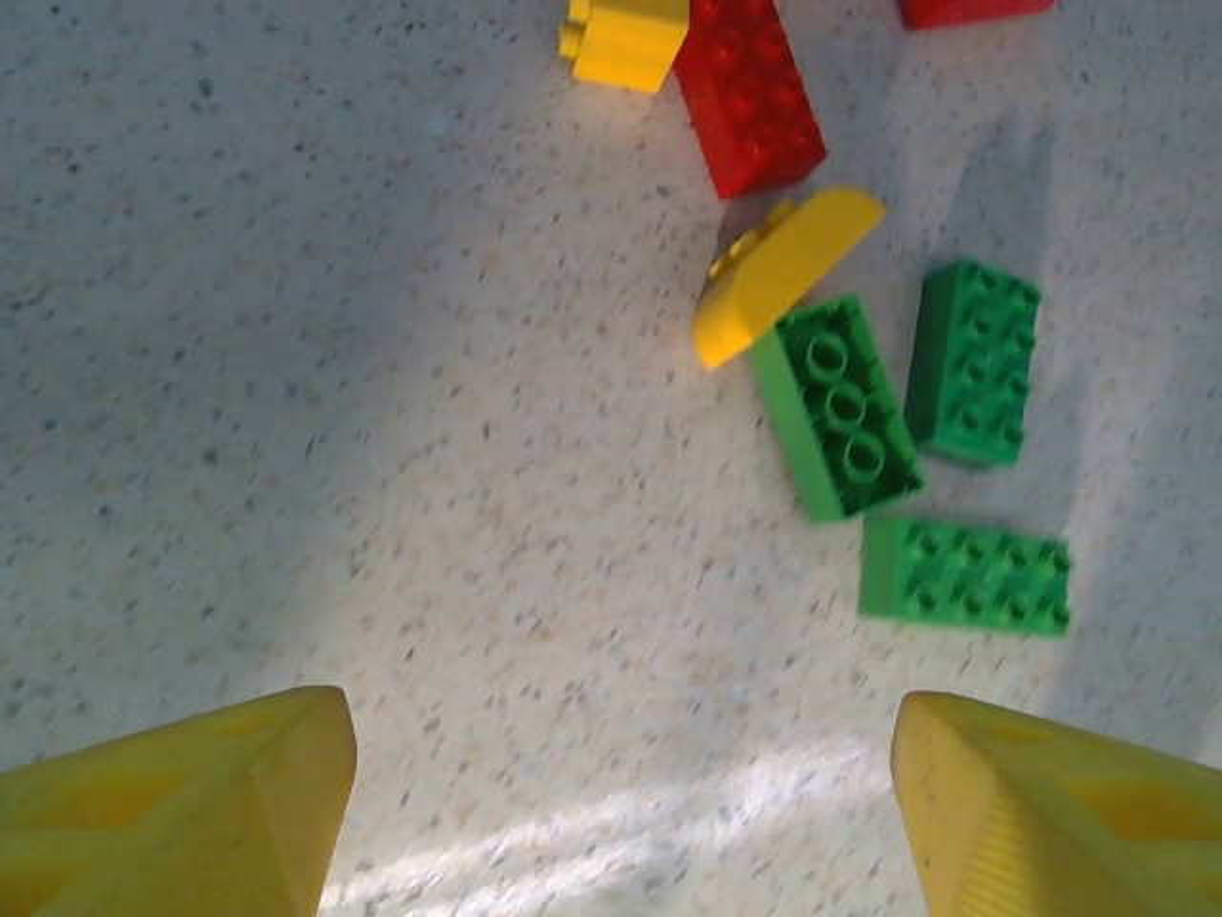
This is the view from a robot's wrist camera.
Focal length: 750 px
Vertical direction in the photo, the yellow brick near 770,268 to the long green brick near 951,574: down.
Centring the long green brick near 951,574 horizontally in the photo means moving it to the left.
